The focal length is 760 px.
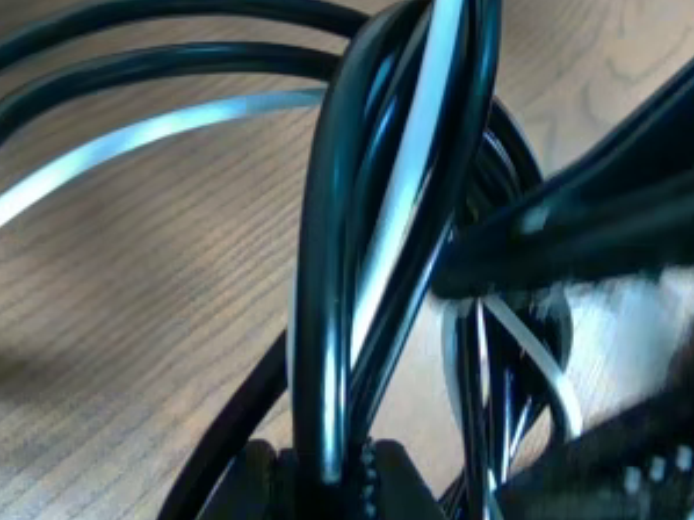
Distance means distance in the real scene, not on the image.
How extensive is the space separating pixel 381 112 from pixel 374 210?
1.1 centimetres

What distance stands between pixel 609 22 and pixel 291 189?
399 millimetres

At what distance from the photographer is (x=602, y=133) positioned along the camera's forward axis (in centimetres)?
50.7

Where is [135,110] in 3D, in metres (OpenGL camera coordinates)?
(-0.066, 0.047, -0.230)

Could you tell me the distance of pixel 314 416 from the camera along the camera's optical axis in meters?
0.08

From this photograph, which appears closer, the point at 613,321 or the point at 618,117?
the point at 613,321

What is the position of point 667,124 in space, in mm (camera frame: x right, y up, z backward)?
(48, 21, -114)

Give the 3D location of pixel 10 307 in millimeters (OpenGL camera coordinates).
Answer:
(-86, -12, -190)

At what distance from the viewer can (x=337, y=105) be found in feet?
0.26

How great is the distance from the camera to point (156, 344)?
220mm

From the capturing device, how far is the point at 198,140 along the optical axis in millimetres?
247

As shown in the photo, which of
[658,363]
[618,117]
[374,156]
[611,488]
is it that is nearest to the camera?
[374,156]

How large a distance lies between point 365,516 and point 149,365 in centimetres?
15.2

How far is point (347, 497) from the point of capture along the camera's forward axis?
0.08 m

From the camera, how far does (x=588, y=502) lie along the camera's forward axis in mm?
119

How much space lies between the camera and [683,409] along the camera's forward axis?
128mm

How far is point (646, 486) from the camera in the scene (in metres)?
0.12

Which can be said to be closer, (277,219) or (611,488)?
(611,488)

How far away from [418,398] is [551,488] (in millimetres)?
184

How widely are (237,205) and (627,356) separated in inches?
12.01

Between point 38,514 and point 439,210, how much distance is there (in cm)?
14.8

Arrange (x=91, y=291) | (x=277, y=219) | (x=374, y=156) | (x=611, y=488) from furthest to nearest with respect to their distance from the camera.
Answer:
1. (x=277, y=219)
2. (x=91, y=291)
3. (x=611, y=488)
4. (x=374, y=156)

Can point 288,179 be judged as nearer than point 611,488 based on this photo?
No
